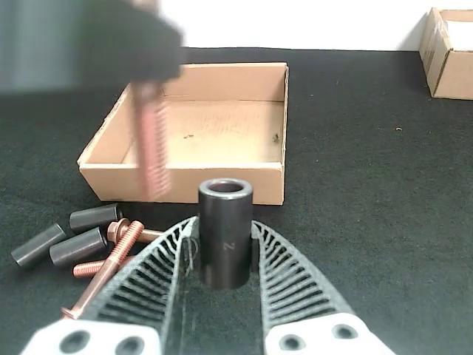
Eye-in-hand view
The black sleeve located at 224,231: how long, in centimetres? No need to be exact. About 4 centimetres.
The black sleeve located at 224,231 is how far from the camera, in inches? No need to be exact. The black sleeve located at 224,231 sits about 4 inches away.
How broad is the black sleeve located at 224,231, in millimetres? Looks like 18 millimetres.
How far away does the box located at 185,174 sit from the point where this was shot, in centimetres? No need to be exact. Approximately 25 centimetres.
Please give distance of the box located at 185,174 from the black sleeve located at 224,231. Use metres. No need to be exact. ~0.14 metres
